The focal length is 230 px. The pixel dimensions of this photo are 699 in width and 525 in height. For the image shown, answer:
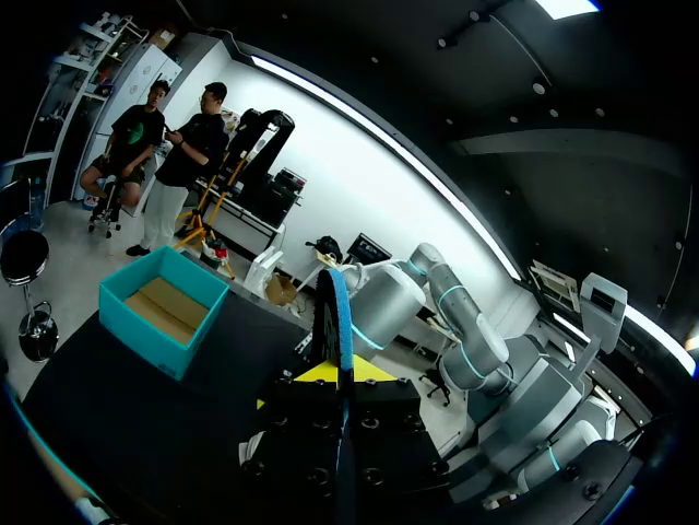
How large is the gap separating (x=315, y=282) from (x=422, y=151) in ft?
8.05

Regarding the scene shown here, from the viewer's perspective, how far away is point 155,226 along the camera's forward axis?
1.42 metres

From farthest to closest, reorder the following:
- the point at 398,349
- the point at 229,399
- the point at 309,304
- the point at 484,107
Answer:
the point at 398,349 > the point at 309,304 > the point at 484,107 > the point at 229,399

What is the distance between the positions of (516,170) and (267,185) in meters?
3.31

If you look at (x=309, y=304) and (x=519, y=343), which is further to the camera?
(x=309, y=304)

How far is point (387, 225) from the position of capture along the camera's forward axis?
10.838 feet

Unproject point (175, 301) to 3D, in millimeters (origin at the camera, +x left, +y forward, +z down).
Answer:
(604, 639, 117)

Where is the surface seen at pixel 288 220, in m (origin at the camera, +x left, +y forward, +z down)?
(0.809, 3.060, -0.653)

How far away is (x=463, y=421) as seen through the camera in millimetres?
2573

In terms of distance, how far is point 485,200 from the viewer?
304.3cm

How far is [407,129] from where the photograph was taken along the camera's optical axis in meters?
2.58

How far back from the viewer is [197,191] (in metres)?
2.53

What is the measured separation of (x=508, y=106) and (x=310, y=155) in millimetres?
2529

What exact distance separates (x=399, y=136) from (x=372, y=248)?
63.88 inches

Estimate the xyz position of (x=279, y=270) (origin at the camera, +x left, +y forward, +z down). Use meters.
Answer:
(1.002, 3.267, 0.041)

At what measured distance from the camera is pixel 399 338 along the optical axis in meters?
4.06

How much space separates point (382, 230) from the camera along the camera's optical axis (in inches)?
130.68

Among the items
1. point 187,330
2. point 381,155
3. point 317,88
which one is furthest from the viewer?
point 381,155

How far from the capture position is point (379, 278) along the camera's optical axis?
36.3cm

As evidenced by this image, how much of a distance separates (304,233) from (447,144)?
93.31 inches

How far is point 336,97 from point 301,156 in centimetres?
93.9

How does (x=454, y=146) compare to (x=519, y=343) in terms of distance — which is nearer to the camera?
(x=519, y=343)

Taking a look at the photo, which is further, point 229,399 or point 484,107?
point 484,107
